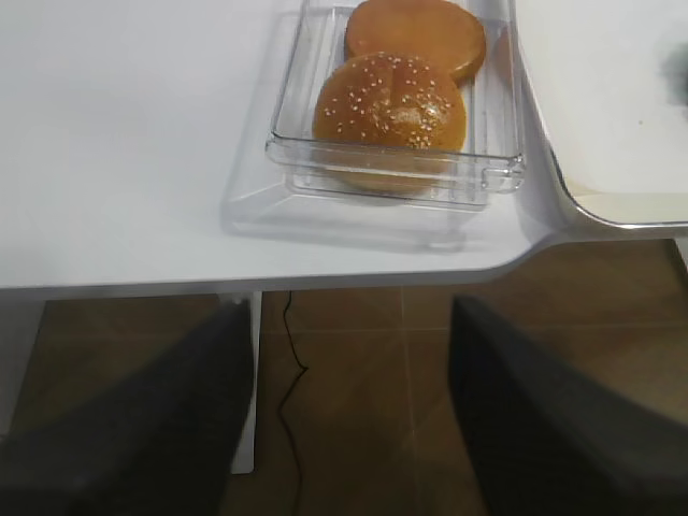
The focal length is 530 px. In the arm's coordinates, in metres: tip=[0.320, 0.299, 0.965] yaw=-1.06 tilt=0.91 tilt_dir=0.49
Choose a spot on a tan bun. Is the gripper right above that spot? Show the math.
Tan bun: pixel (435, 31)
Going straight down, the gripper lands at: (338, 450)
Offset right in the picture ≈ 0.064 m
Offset up in the picture ≈ 0.254 m
Picture right, in the arm's axes = (cos(yaw), sin(yaw)) = (cos(-1.06), sin(-1.06)) = (0.489, -0.872)
Picture up, in the arm's axes = (-sin(yaw), cos(yaw)) = (0.872, 0.489)
Move = offset right × picture right + offset up × picture up = 0.064 × (0.489, -0.872) + 0.254 × (0.872, 0.489) = (0.253, 0.068) m
Goal = tip + move = (0.320, 0.299) + (0.253, 0.068) = (0.573, 0.367) m
Length of the move = √(0.253² + 0.068²) = 0.262 m
Lined up (within 0.02 m)? 0.262 ≥ 0.02, so no
